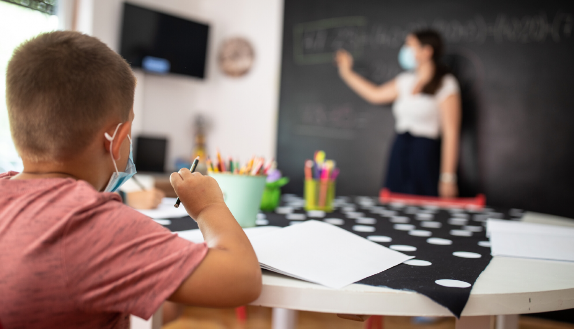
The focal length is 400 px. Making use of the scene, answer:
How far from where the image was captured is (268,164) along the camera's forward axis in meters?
0.93

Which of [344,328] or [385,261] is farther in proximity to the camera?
[344,328]

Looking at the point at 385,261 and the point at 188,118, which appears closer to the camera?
the point at 385,261

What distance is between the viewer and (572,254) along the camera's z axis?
0.71 m

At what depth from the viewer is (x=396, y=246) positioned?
0.73 meters

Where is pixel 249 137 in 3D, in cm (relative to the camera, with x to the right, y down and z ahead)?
(-31, -22, 331)

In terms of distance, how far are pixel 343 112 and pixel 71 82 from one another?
8.07 ft

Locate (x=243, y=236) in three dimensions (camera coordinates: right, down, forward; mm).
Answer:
(-56, 93, 518)

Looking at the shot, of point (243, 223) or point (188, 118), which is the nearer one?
point (243, 223)

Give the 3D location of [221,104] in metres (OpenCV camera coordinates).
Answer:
(-0.56, -0.52, 3.43)

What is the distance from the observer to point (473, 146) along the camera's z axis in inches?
92.3

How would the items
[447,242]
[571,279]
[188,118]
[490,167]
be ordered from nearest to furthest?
[571,279]
[447,242]
[490,167]
[188,118]

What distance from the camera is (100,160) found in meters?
0.50

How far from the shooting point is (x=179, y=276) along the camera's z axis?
0.43 meters

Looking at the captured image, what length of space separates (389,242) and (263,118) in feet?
8.40

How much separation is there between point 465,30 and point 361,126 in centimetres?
86

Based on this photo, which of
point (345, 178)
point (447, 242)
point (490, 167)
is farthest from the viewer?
point (345, 178)

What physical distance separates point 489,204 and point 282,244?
203cm

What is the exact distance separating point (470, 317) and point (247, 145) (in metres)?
2.86

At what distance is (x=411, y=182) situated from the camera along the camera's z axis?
246 cm

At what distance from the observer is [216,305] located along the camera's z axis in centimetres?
45

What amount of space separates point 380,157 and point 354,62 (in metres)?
0.69

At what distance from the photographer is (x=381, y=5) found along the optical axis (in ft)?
8.79
